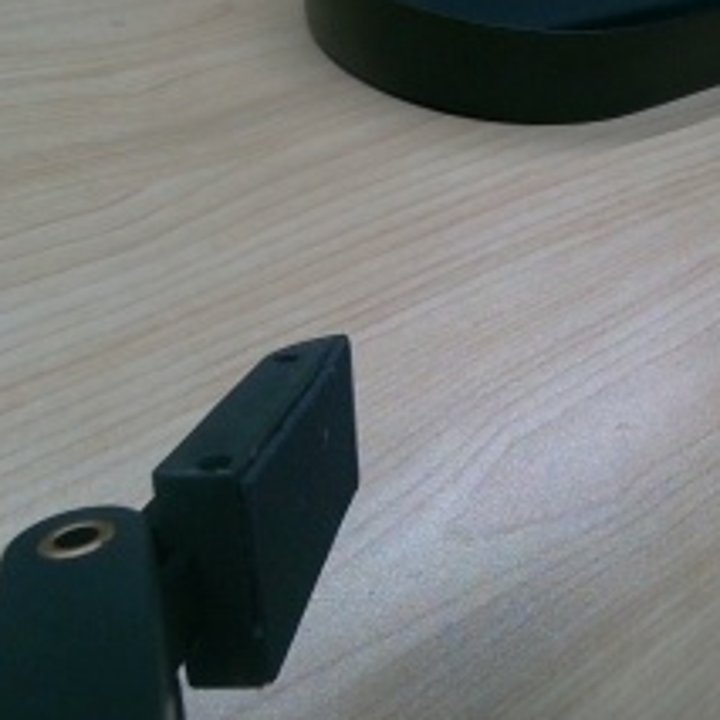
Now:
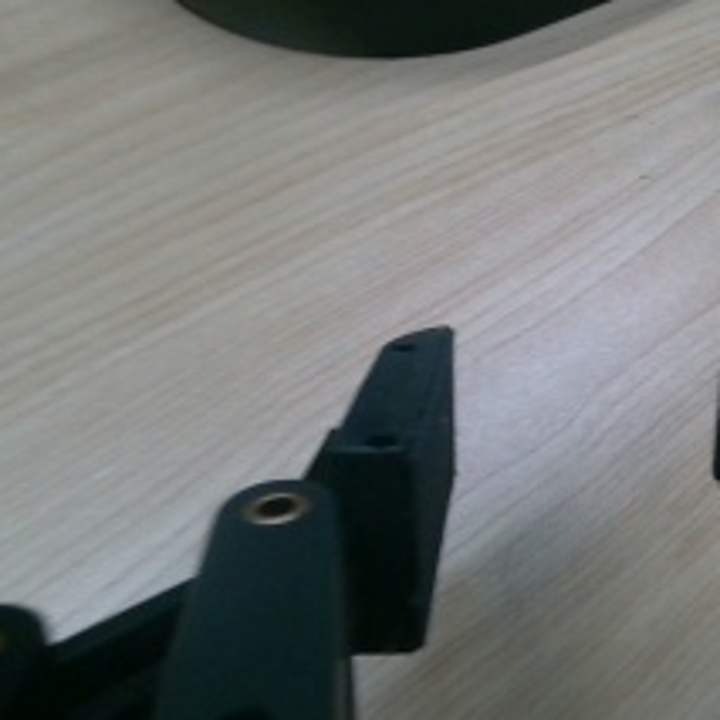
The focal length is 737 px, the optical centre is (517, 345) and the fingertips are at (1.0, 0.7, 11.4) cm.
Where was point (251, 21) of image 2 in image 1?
[407, 87]
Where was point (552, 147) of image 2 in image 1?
[675, 204]
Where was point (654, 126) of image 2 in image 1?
out of view
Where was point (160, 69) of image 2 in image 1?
[337, 121]
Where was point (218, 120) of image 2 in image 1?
[391, 165]
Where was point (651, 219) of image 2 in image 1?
out of view
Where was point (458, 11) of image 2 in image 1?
[590, 88]
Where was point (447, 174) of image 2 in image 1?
[591, 220]
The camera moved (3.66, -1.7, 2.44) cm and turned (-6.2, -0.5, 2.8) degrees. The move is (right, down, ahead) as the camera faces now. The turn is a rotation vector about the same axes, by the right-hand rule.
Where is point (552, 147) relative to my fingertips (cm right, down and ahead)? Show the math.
Same point in image 1: (675, 204)
Lens distortion: small
Without the rotation = (675, 204) rotated by (6.2, 0.5, -2.8) degrees = (677, 111)
Disparity in x = 677 - 552 = 125 px
Pixels from centre = 677 - 517 = 160 px
Depth = (focal length * move right - pixels from centre * move ahead) / disparity = (737 * 3.66 - 160 * 2.44) / 125 = (2697.42 - 390.4) / 125 = 2307.02 / 125 = 18.5 cm
Right of the camera = (x - centre x) * depth / focal length = (552 - 517) * 18.5 / 737 = 0.9 cm
Down from the camera = (y - centre y) * depth / focal length = (147 - 345) * 18.5 / 737 = -5.0 cm
From the fingertips = (right, down, depth) - fingertips = (0.9, -5.0, 18.5) - (1.0, 0.7, 11.4) = (-0.1, -5.7, 7.1) cm
Between the fingers? no
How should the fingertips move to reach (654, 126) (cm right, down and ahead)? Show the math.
Same point in image 1: out of view, so can't triangulate
Depth ≈ 19.3 cm
Right of the camera = (x - centre x) * depth / focal length = (654 - 517) * 19.3 / 737 = 3.6 cm
Down from the camera = (y - centre y) * depth / focal length = (126 - 345) * 19.3 / 737 = -5.7 cm
From the fingertips = (right, down, depth) - fingertips = (3.6, -5.7, 19.3) - (1.0, 0.7, 11.4) = (2.6, -6.4, 7.9) cm
Between the fingers? no
